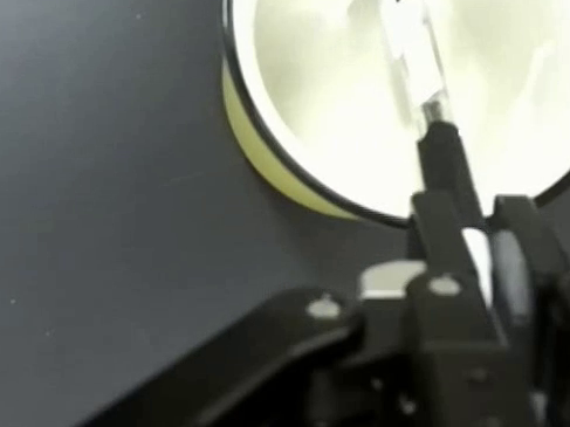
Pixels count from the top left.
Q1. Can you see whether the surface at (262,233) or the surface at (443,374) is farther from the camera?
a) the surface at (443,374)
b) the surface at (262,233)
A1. b) the surface at (262,233)

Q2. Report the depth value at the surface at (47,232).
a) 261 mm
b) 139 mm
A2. a) 261 mm

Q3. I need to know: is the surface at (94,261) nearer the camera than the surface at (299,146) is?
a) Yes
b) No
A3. b) No

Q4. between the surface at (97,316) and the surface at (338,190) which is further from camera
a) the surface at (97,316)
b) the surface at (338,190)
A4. a) the surface at (97,316)

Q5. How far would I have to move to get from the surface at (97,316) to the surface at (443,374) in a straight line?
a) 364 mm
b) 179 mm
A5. b) 179 mm

